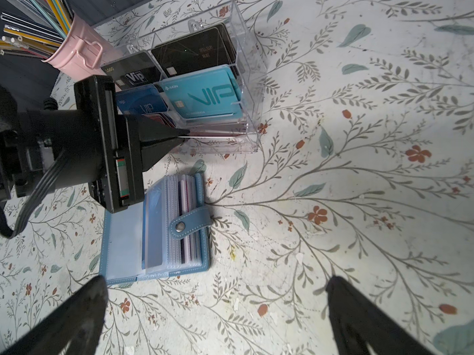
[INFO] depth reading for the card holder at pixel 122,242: 28.8 centimetres
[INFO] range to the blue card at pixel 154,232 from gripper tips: 17.9 centimetres
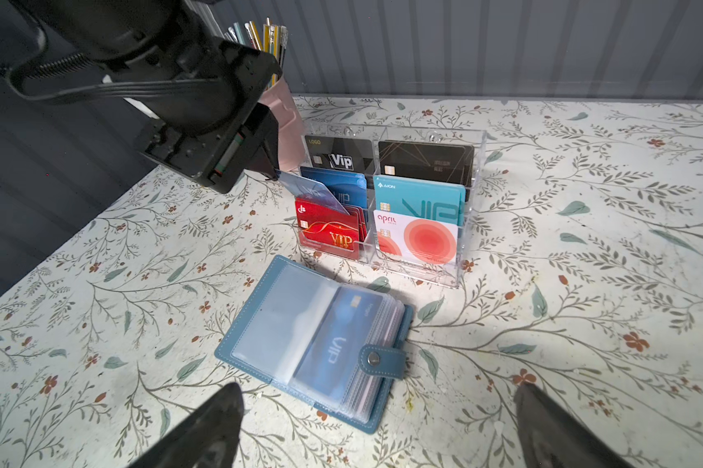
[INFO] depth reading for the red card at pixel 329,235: 32.2 centimetres
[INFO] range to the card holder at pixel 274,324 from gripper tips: 19.4 centimetres
